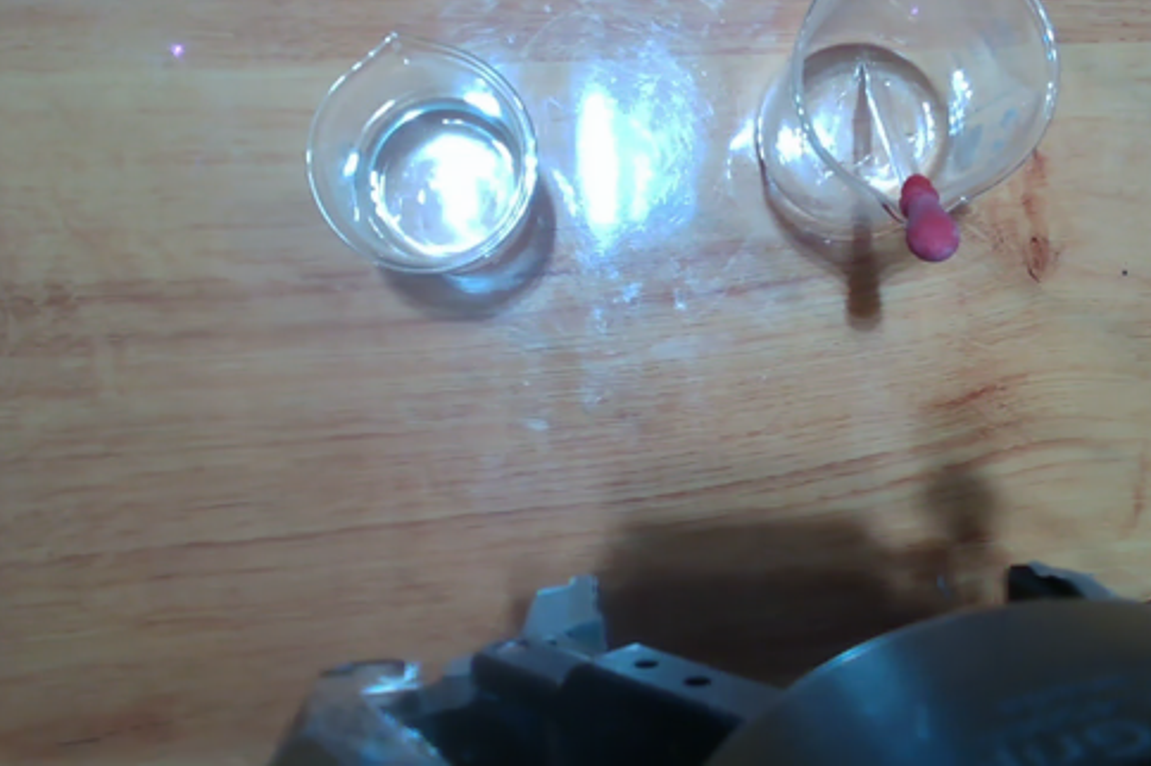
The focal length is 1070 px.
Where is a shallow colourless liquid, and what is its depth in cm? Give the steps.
Position in the image: (876, 110)
Edge pixels: (817, 54), (936, 173)
Span in the image = sqrt((936 - 817)**2 + (173 - 54)**2) = 168 px
Actual span ~ 6.6 cm
Distance = focal length * actual span / span in the image = 1070 * 6.6 / 168 = 42.0 cm
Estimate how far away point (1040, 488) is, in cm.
42.9
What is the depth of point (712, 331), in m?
0.43
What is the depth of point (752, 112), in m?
0.42
